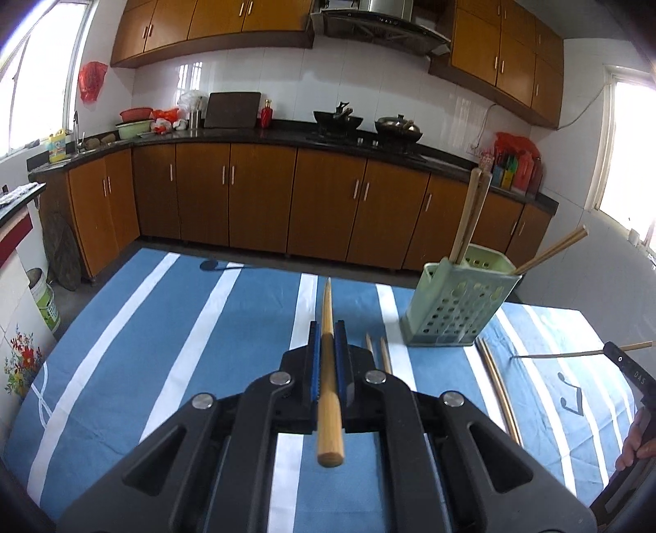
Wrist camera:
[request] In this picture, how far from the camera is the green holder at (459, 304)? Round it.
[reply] Its depth is about 30 centimetres.
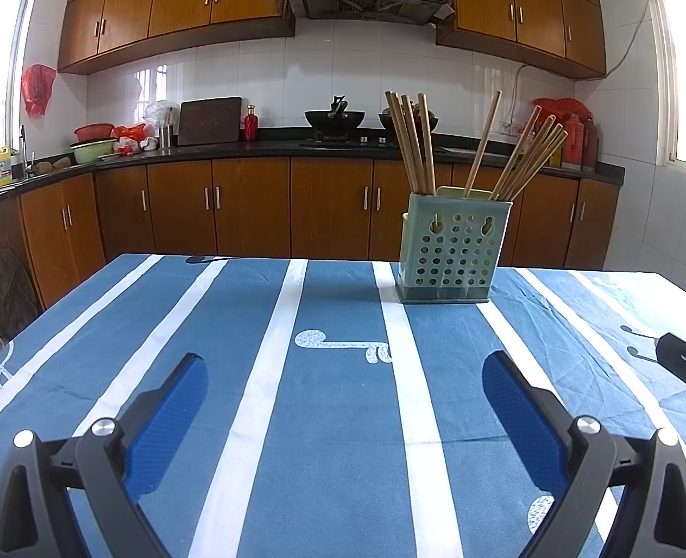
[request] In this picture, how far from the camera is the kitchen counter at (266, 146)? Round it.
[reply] Its depth is about 156 centimetres.
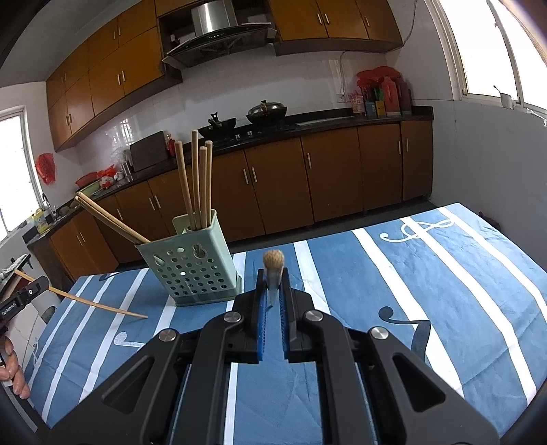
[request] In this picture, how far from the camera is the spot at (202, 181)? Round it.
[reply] Its depth is about 22 centimetres.
